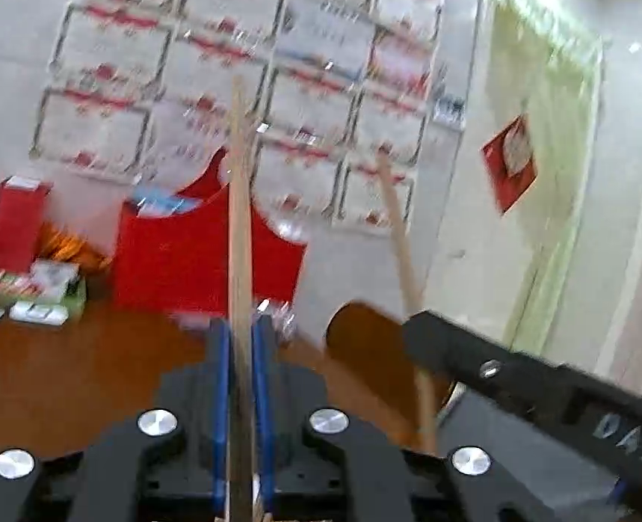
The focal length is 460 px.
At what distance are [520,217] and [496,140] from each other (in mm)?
376

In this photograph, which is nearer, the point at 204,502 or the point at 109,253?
the point at 204,502

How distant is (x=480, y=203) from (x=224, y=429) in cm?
175.2

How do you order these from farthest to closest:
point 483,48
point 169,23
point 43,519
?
1. point 483,48
2. point 169,23
3. point 43,519

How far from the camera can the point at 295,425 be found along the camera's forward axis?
88 mm

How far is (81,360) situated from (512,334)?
193.7 centimetres

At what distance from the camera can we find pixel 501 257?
1.845 metres

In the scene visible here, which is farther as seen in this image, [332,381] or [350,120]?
[350,120]

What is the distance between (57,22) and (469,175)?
1374mm

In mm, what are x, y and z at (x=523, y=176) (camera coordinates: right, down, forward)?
(875, -334, 1806)

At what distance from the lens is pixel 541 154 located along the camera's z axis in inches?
70.26

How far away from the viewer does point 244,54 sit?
103.7cm

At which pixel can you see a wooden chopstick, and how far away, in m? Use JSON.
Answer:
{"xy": [241, 239], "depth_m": 0.140}

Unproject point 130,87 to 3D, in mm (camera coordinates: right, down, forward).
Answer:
(-427, -394, 929)

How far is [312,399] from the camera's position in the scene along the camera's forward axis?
98 millimetres

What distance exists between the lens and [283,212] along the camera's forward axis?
119.9 centimetres

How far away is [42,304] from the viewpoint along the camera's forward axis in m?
0.708

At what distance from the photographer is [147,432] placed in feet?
0.255
